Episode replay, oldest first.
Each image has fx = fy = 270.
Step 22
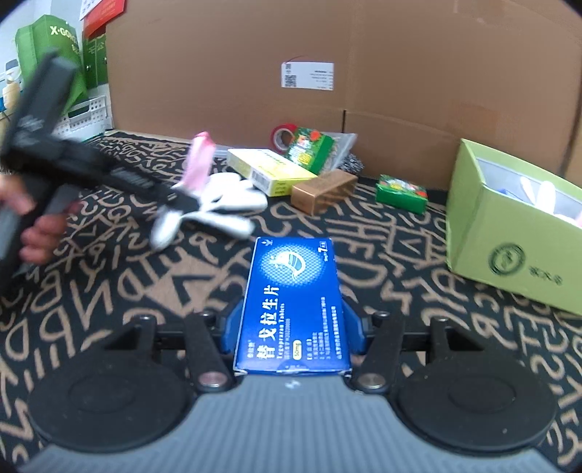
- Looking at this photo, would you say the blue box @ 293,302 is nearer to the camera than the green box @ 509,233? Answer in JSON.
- {"result": true}
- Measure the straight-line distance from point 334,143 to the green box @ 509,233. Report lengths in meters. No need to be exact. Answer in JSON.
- {"result_m": 0.24}
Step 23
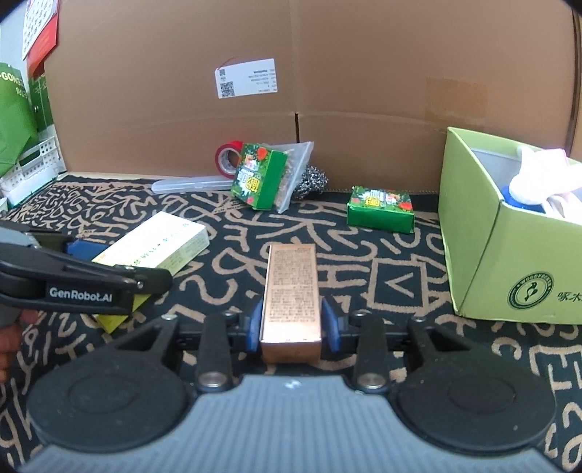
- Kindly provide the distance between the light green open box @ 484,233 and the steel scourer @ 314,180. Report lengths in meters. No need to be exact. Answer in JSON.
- {"result_m": 0.19}
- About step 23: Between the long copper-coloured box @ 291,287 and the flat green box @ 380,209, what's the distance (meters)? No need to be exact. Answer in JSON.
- {"result_m": 0.14}
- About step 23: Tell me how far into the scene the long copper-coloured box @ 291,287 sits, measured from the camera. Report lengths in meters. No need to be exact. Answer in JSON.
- {"result_m": 0.13}
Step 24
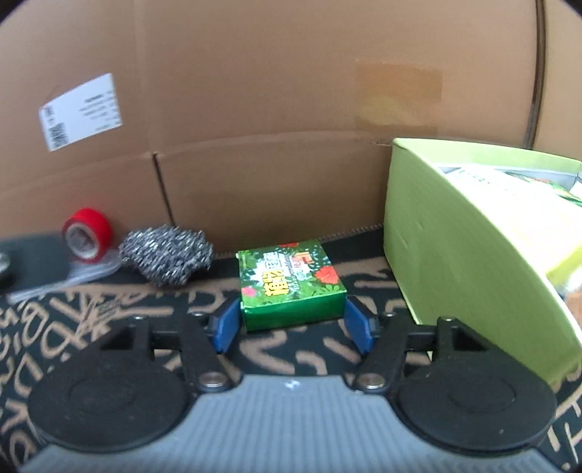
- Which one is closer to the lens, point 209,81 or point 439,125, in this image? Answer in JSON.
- {"result": "point 209,81"}
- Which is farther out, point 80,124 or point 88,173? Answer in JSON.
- {"result": "point 88,173"}
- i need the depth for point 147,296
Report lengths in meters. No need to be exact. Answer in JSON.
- {"result_m": 0.18}
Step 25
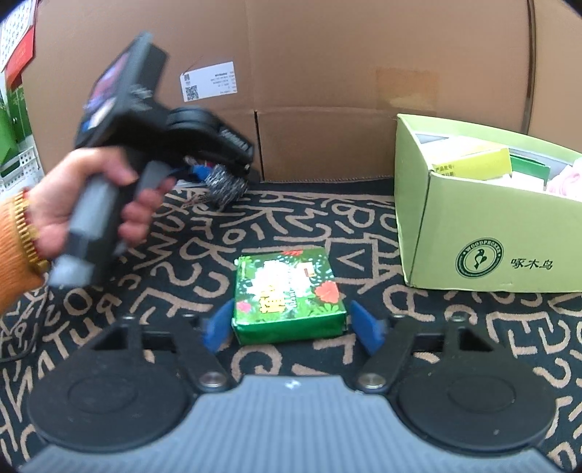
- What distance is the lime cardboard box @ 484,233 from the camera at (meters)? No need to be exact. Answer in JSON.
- {"result_m": 0.13}
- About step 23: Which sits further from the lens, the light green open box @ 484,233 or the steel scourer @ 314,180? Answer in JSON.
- {"result": "steel scourer"}
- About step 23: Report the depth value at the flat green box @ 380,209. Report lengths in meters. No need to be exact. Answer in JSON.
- {"result_m": 0.23}
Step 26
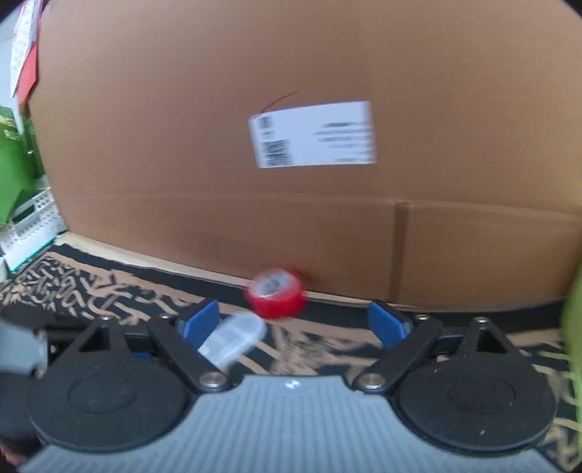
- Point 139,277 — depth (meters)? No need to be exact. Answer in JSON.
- {"result_m": 0.27}
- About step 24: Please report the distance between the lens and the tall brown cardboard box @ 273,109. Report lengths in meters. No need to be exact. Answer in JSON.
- {"result_m": 0.16}
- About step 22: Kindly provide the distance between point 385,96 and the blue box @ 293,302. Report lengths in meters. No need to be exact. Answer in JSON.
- {"result_m": 0.31}
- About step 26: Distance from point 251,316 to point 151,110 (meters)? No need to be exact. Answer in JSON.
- {"result_m": 0.19}
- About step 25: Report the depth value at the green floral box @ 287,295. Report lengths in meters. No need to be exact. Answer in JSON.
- {"result_m": 0.14}
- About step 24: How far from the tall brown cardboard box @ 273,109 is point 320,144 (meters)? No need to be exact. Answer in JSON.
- {"result_m": 0.04}
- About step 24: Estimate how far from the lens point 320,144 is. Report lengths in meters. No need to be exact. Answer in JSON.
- {"result_m": 0.17}
